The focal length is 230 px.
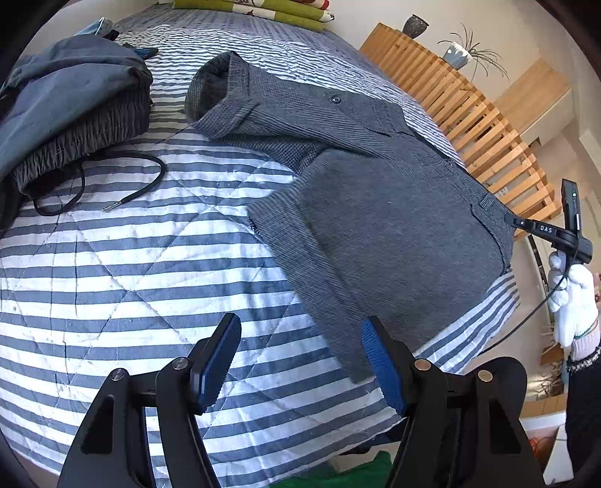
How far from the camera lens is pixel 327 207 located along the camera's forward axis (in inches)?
9.12

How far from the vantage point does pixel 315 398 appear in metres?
0.162

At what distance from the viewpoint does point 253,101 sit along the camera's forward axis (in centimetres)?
20.8

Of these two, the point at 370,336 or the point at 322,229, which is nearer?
the point at 370,336

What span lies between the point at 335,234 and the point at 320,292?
0.062 m

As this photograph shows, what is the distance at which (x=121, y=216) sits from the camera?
154mm

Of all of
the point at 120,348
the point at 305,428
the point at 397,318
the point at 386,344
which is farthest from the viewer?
the point at 397,318

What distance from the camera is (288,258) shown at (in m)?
0.200

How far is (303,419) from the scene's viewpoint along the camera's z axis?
151mm

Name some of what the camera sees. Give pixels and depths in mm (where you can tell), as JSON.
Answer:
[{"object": "striped bed cover", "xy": [112, 270], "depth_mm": 136}, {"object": "potted plant", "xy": [460, 54]}, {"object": "dark vase", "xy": [415, 26]}, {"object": "grey checked trousers", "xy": [375, 225]}, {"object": "wooden slatted rail", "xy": [469, 124], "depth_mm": 645}]

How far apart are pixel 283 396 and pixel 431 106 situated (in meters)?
1.219

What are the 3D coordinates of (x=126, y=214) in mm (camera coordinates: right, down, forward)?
(-151, -35, 157)

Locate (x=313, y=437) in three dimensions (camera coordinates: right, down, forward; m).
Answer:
(0.011, 0.149, 0.145)

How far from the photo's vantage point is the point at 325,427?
153 millimetres

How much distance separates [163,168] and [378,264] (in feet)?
0.782

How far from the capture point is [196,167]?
0.668 feet

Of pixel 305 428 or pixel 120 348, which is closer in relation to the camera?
pixel 120 348

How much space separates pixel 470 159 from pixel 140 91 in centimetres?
99.3
